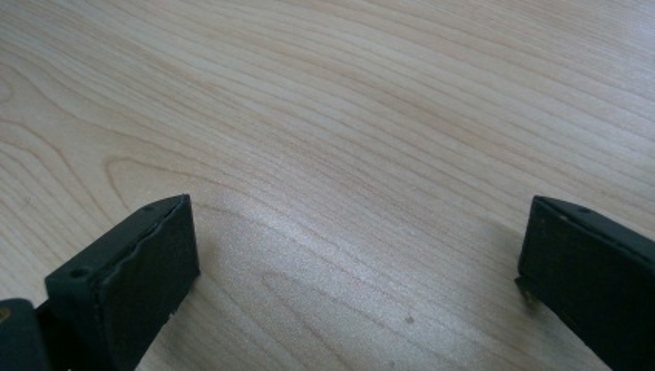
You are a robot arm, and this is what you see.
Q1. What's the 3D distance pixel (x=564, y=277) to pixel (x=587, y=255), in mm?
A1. 8mm

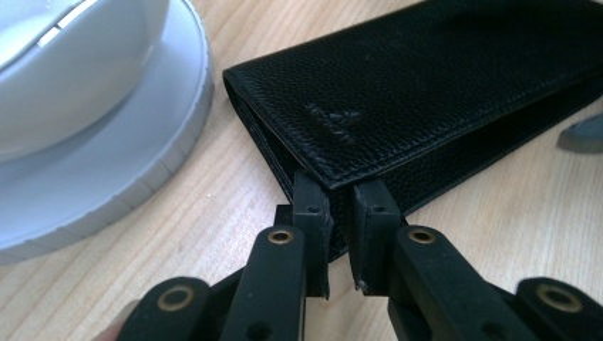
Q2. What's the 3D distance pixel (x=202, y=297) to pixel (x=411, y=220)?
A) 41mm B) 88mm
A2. B)

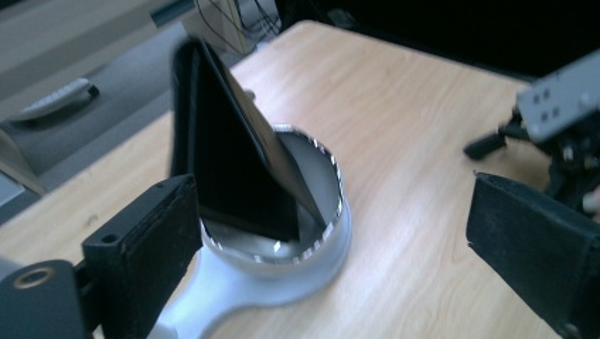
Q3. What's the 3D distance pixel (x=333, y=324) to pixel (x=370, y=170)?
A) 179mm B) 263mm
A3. A)

